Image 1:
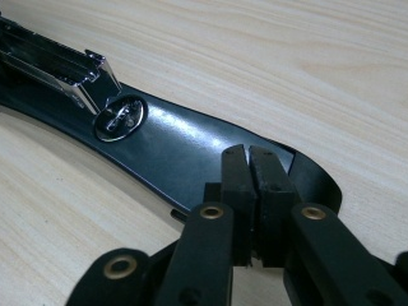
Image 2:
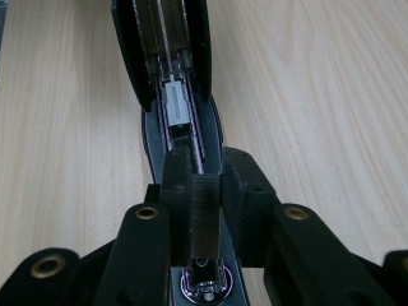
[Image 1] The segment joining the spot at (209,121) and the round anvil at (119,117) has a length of 43 millimeters.
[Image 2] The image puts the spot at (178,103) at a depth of 158 millimeters.
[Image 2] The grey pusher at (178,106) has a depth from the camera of 158 millimeters.
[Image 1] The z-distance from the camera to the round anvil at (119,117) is 135 millimeters.
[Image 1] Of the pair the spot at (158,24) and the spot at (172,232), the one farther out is the spot at (158,24).
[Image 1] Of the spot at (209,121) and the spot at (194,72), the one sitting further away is the spot at (194,72).
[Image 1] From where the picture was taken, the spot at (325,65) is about 159 millimeters away.
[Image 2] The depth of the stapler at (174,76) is 163 millimeters.
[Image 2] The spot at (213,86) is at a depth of 212 millimeters.
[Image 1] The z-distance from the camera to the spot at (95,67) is 120 millimeters.
